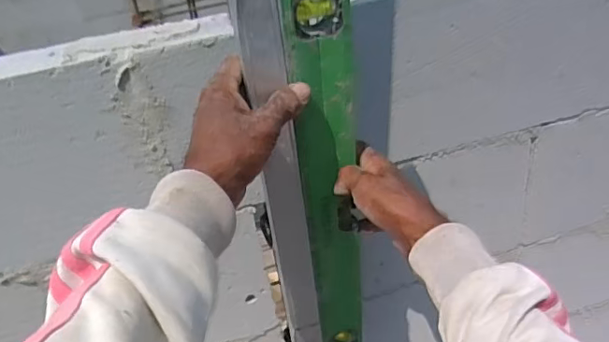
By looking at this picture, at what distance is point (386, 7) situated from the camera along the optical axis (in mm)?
562

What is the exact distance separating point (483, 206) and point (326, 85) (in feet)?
1.20

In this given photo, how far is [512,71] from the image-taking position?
25.29 inches

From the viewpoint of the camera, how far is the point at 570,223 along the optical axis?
2.629 ft

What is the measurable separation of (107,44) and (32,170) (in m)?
0.15

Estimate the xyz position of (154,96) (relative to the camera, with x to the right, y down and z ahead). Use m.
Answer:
(-0.144, -0.071, 0.527)

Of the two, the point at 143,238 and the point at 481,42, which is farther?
the point at 481,42

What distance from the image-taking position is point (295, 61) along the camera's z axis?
1.464ft

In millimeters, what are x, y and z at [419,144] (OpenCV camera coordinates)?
(143, -32, 661)

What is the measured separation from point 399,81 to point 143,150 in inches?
11.39

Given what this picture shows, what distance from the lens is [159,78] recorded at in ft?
1.70

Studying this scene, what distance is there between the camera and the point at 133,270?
0.977 feet

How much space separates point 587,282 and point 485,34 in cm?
51.9

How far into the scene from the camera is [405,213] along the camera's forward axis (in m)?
0.45

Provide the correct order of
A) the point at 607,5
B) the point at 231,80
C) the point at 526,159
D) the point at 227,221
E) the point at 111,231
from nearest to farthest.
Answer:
the point at 111,231
the point at 227,221
the point at 231,80
the point at 607,5
the point at 526,159

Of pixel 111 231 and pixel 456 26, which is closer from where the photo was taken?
pixel 111 231

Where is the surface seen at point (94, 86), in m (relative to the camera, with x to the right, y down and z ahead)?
(-0.194, -0.078, 0.510)

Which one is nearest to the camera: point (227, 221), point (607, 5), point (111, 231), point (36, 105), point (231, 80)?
point (111, 231)

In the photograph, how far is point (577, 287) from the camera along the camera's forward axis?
881 millimetres

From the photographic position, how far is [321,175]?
1.706ft

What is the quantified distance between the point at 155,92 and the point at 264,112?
15.8 centimetres

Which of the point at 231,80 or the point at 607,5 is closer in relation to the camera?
the point at 231,80

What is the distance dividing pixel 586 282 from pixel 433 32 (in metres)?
0.56
